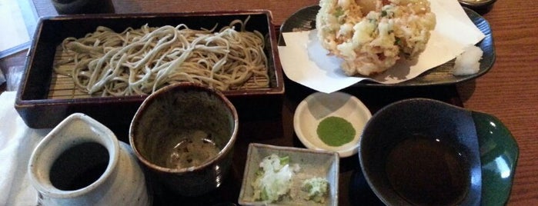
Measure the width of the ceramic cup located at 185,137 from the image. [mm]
83
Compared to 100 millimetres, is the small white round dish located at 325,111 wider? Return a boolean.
false
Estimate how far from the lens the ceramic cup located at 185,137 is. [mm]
461
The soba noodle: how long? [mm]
183
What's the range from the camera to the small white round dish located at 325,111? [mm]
505
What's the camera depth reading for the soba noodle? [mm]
521
